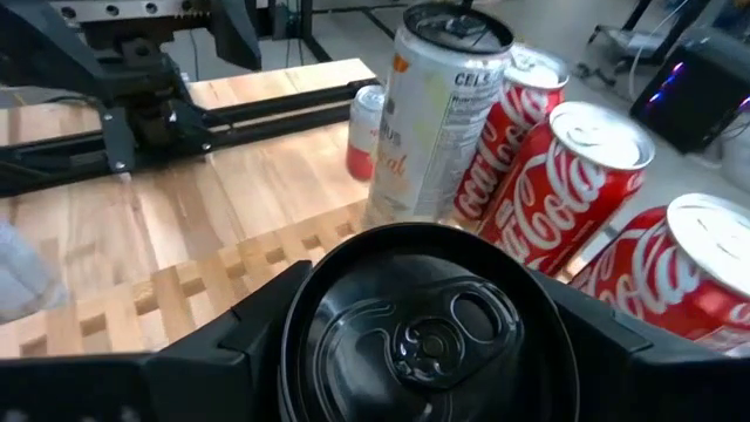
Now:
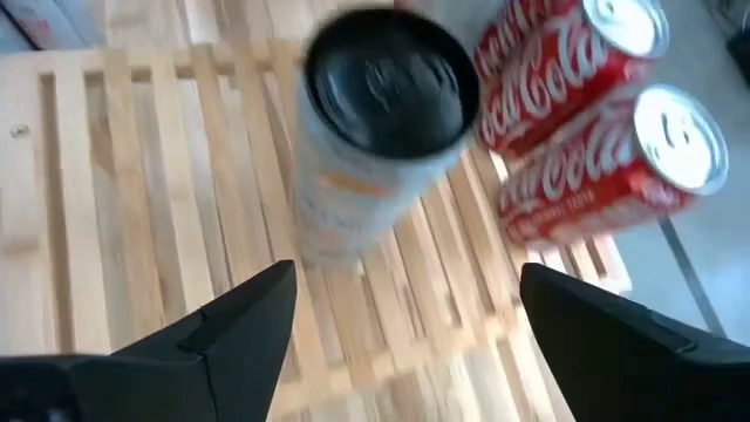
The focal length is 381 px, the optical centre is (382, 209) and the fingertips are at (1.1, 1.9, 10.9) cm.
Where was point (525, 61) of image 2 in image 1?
[517, 200]
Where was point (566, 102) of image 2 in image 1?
[576, 227]
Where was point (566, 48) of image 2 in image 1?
[559, 180]
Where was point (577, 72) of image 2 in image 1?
[579, 198]
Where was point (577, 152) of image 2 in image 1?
[623, 286]
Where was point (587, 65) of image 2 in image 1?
[587, 189]
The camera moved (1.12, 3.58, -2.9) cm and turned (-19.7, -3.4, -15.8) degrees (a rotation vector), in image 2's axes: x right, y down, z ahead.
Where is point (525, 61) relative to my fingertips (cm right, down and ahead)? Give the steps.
In image 1: (517, 200)
Lens distortion: small
Corrected for the turn = (517, 200) rotated by (19.7, 3.4, 15.8) degrees = (567, 107)
Disparity in y = 107 - 61 = 46 px
Pixels from centre = 107 - 209 = -102 px
Depth = (focal length * move down - pixels from centre * move ahead) / disparity = (381 * 3.58 - (-102) * (-2.9)) / 46 = (1363.98 - 295.8) / 46 = 1068.18 / 46 = 23.2 cm
Right of the camera = (x - centre x) * depth / focal length = (525 - 382) * 23.2 / 381 = 8.7 cm
Down from the camera = (y - centre y) * depth / focal length = (61 - 209) * 23.2 / 381 = -9.0 cm
From the fingertips = (right, down, depth) - fingertips = (8.7, -9.0, 23.2) - (1.1, 1.9, 10.9) = (7.6, -10.9, 12.3) cm
Between the fingers? no
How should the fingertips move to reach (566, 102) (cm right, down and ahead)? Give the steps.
In image 1: (576, 227)
Lens distortion: small
Corrected for the turn = (576, 227) rotated by (19.7, 3.4, 15.8) degrees = (615, 153)
Disparity in y = 153 - 102 = 51 px
Pixels from centre = 153 - 209 = -56 px
Depth = (focal length * move down - pixels from centre * move ahead) / disparity = (381 * 3.58 - (-56) * (-2.9)) / 51 = (1363.98 - 162.4) / 51 = 1201.58 / 51 = 23.6 cm
Right of the camera = (x - centre x) * depth / focal length = (566 - 382) * 23.6 / 381 = 11.4 cm
Down from the camera = (y - centre y) * depth / focal length = (102 - 209) * 23.6 / 381 = -6.6 cm
From the fingertips = (right, down, depth) - fingertips = (11.4, -6.6, 23.6) - (1.1, 1.9, 10.9) = (10.3, -8.5, 12.7) cm
Between the fingers? no
